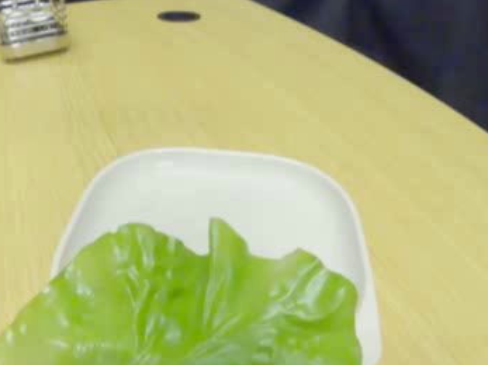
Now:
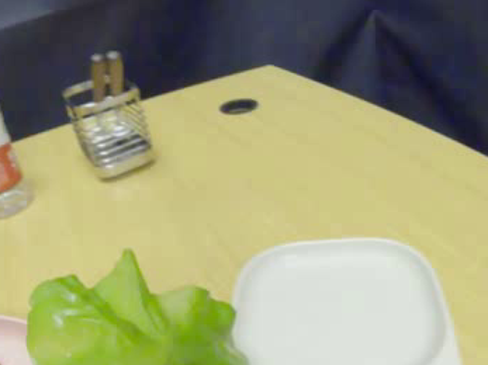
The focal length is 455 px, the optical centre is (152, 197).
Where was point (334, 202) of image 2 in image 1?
[252, 114]
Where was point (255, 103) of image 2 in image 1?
[198, 16]
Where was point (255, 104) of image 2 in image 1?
[197, 17]
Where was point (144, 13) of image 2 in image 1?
out of view
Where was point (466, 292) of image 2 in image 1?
[400, 238]
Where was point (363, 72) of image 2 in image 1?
[330, 23]
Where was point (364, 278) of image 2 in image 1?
[268, 195]
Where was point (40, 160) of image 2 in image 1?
out of view
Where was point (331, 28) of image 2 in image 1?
out of view
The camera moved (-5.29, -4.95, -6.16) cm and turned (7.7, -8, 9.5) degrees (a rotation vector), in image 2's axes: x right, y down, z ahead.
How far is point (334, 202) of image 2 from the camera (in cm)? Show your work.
Match in image 1: (252, 114)
Lens distortion: too large to triangulate
Depth ≈ 39.3 cm
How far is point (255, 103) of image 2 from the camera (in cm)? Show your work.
Match in image 1: (198, 16)
Lens distortion: too large to triangulate
Depth ≈ 65.6 cm
